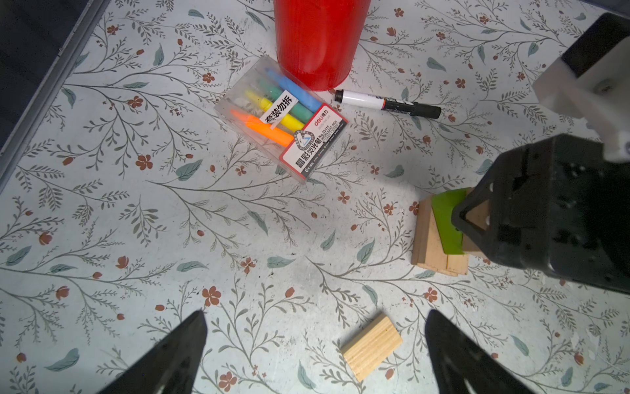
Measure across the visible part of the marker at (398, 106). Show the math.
Actual size ≈ 14.6 cm
Edge pixels: (334, 95), (440, 113)
Apparent size = sqrt((440 - 334)^2 + (113 - 95)^2) = 108 px
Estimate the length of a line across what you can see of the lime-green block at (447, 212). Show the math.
Actual size ≈ 6.2 cm
Edge pixels: (446, 254), (449, 190)
Apparent size = sqrt((449 - 446)^2 + (254 - 190)^2) = 64 px
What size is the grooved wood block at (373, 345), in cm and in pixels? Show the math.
Actual size ≈ 5.9 cm
Edge pixels: (349, 366), (394, 327)
Apparent size = sqrt((394 - 349)^2 + (366 - 327)^2) = 60 px
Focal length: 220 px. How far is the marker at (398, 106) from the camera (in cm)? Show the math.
Distance = focal length * actual size / apparent size = 220 * 14.6 / 108 = 29.7 cm
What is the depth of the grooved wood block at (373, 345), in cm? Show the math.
Distance = focal length * actual size / apparent size = 220 * 5.9 / 60 = 21.6 cm
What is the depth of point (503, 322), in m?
0.26
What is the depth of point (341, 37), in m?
0.23
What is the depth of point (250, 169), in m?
0.27
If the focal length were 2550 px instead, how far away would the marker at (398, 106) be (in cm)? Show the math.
Distance = focal length * actual size / apparent size = 2550 * 14.6 / 108 = 344.7 cm
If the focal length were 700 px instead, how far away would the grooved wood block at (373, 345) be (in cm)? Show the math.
Distance = focal length * actual size / apparent size = 700 * 5.9 / 60 = 68.8 cm
